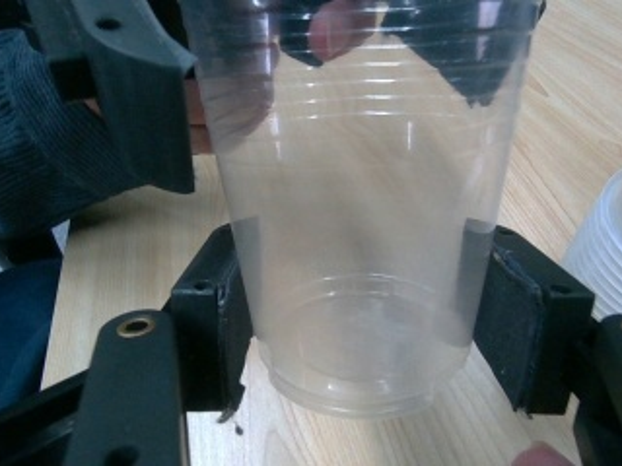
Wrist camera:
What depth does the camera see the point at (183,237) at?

The depth is 30 cm.

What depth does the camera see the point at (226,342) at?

The depth is 8 cm.

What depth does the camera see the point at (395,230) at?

The depth is 7 cm.

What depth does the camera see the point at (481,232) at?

The depth is 7 cm.

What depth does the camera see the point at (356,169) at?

The depth is 6 cm.

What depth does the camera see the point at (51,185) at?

The depth is 24 cm.

